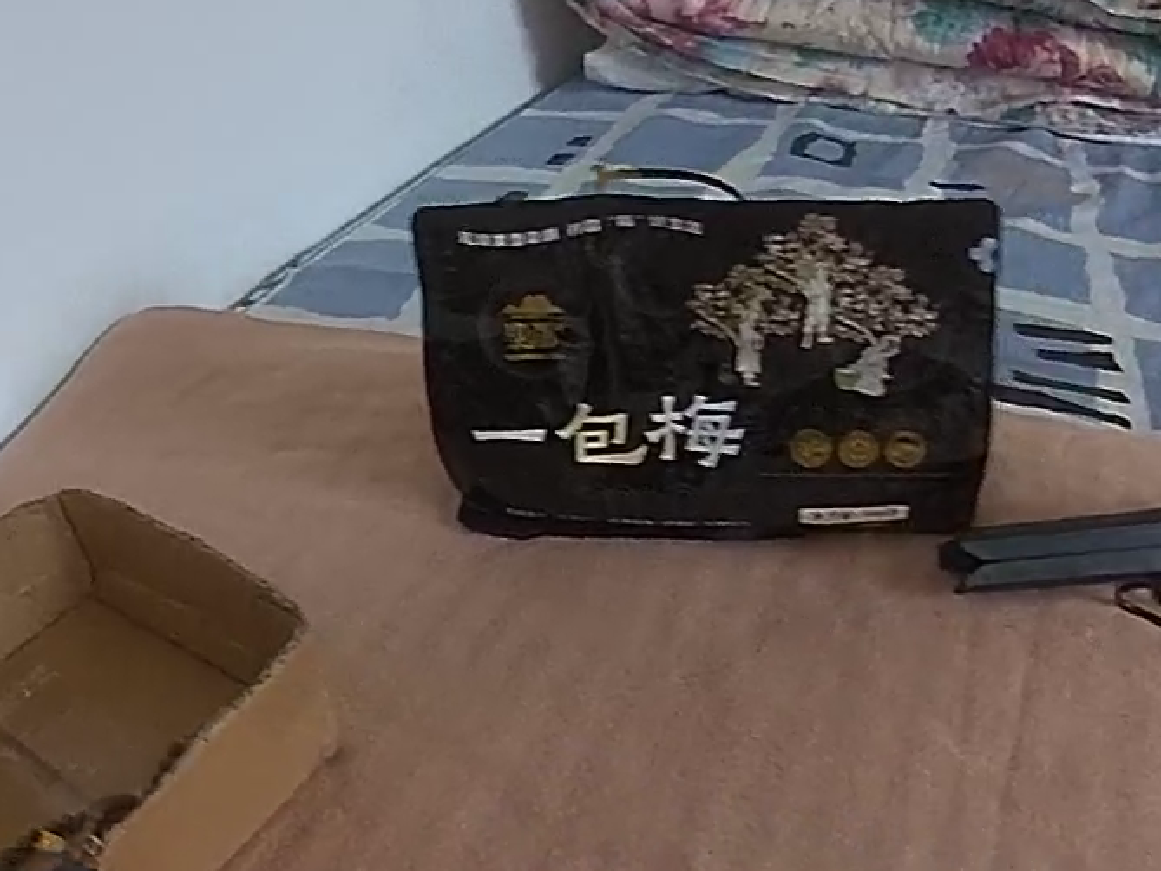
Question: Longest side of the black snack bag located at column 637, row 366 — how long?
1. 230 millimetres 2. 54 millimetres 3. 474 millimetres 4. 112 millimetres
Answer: 1.

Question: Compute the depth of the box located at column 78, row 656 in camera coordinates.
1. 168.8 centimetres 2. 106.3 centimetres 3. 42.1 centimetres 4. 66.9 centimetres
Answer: 3.

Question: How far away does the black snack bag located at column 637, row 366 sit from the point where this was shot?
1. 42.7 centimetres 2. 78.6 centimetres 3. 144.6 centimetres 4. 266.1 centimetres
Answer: 1.

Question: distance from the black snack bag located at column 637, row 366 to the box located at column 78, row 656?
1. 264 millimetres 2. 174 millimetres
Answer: 1.

